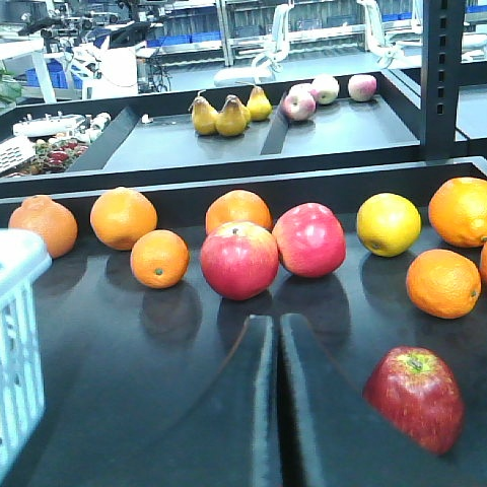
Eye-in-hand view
### Along the camera axes (x right, y down, z forward), how far is the lemon from the camera in each direction? Give signed values in cm.
(14.4, -0.9, 63.2)

### Identify the red apple and give its position relative to the camera as x, y, z in cm, using the axes x right, y down, z forward.
(9.8, 11.4, 36.2)

